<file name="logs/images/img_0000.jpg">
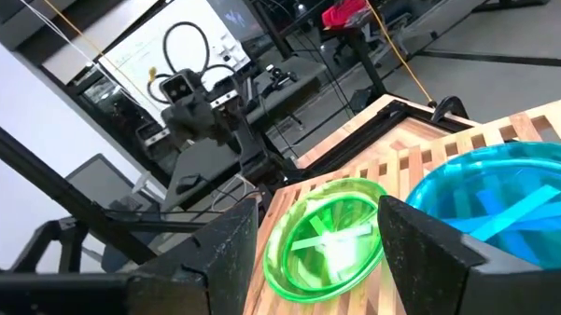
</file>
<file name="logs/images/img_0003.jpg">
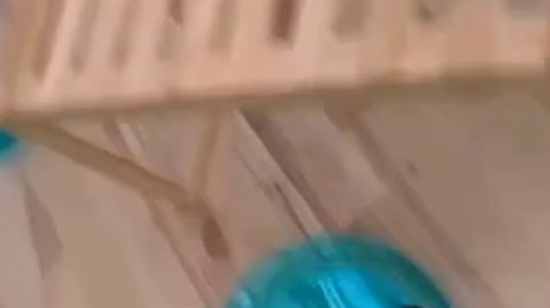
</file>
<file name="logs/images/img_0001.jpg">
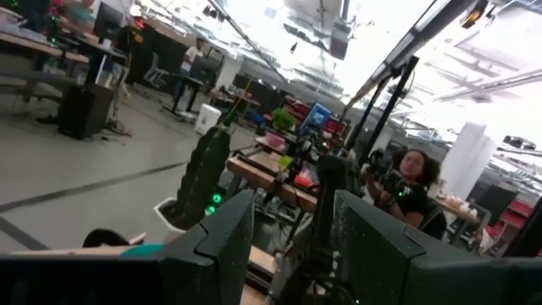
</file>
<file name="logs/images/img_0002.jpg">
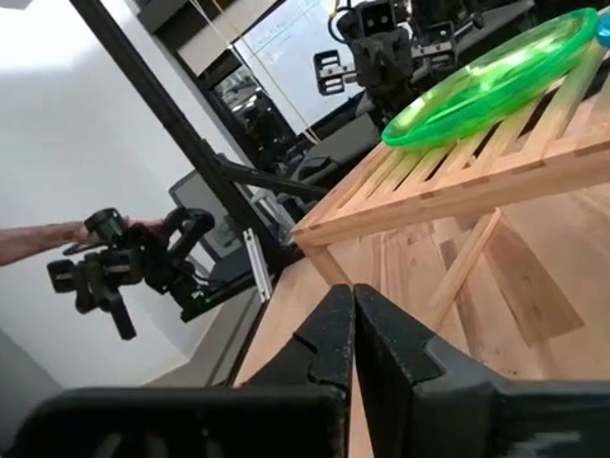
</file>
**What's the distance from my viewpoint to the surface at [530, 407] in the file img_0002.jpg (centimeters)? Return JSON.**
{"result_cm": 3.5}

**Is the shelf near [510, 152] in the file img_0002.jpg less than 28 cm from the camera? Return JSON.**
{"result": true}

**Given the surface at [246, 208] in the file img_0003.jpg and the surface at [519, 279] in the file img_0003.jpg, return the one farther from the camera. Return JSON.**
{"result": "surface at [246, 208] in the file img_0003.jpg"}

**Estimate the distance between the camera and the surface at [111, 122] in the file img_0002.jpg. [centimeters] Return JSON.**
{"result_cm": 308.8}

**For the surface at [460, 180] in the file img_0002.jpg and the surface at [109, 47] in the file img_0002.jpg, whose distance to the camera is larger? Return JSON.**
{"result": "surface at [109, 47] in the file img_0002.jpg"}

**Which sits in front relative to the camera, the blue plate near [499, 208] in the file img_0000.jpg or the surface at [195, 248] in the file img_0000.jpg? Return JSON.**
{"result": "surface at [195, 248] in the file img_0000.jpg"}

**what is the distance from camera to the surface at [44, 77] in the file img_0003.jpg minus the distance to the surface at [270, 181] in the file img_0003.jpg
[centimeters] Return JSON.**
{"result_cm": -12.3}

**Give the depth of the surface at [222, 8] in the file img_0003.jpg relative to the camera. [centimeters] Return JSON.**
{"result_cm": 25.2}

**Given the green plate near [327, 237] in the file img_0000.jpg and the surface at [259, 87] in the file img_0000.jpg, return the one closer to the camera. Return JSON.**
{"result": "green plate near [327, 237] in the file img_0000.jpg"}

